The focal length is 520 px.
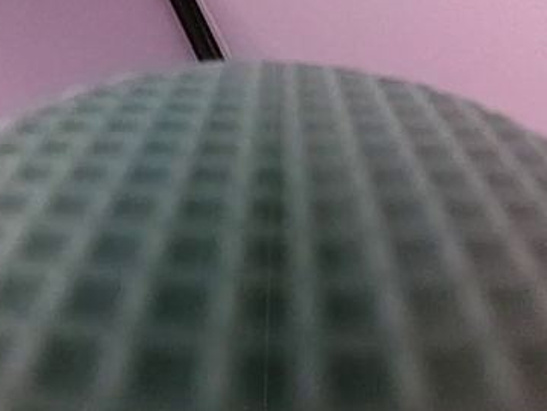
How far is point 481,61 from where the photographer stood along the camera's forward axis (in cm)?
51.6

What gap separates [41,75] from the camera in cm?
68.9

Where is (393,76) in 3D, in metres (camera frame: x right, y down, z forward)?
(0.146, -0.158, 0.613)

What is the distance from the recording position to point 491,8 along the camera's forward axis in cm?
47.7

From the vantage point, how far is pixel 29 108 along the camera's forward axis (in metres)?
0.68

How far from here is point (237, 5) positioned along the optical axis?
762 mm

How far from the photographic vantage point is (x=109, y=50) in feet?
2.48

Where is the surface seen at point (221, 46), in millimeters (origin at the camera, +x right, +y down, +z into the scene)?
(-84, -265, 837)

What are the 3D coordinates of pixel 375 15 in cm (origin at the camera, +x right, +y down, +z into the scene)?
(12.3, -22.8, 59.2)

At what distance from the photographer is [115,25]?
2.502 ft

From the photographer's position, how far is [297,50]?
0.71 m

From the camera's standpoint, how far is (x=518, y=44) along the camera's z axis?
1.551 feet
